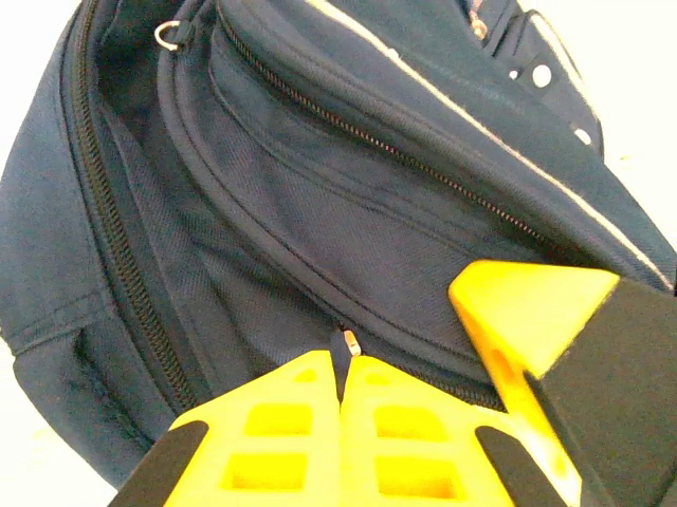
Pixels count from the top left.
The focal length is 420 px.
At what distance from the camera does the spot at (166, 286) appear?
a. 9.9 inches
b. 4.8 inches
c. 20.1 inches
d. 2.4 inches
b

What's the camera depth reading for the backpack near (349, 201)?
a. 10.7 inches
b. 22.5 inches
c. 5.1 inches
c

I'd like the distance from the camera to the spot at (206, 292).
a. 2.3 inches
b. 0.5 inches
c. 1.1 inches
d. 5.1 inches
d

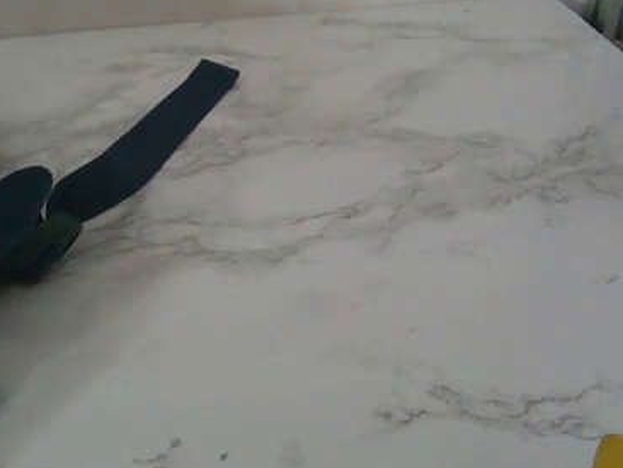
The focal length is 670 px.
At what distance from the camera does the spot at (65, 273) appear?
a. 16.4 inches
b. 10.5 inches
b

What's the camera depth reading for the spot at (480, 234)?
a. 11.2 inches
b. 5.7 inches
a

I'd like the distance from the camera to the loose strap near (137, 145).
a. 12.8 inches
b. 59.8 inches
c. 27.7 inches
d. 6.0 inches
a

